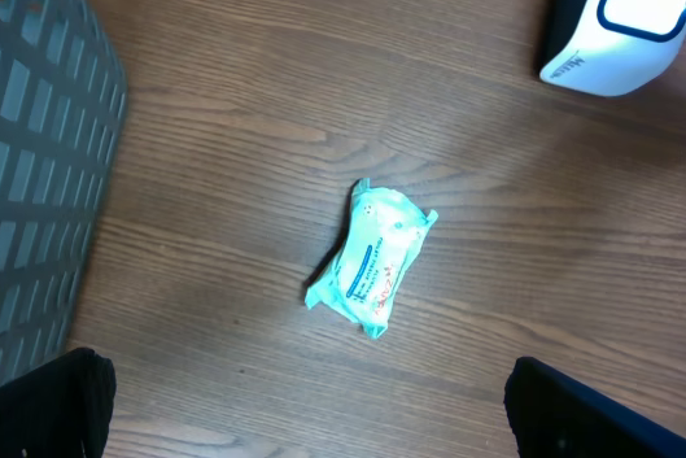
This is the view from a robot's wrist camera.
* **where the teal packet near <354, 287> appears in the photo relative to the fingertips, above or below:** above
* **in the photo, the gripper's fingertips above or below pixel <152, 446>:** above
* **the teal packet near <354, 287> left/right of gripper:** right
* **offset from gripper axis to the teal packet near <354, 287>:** right by 4 centimetres / down by 13 centimetres
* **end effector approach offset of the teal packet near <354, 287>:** 22 centimetres
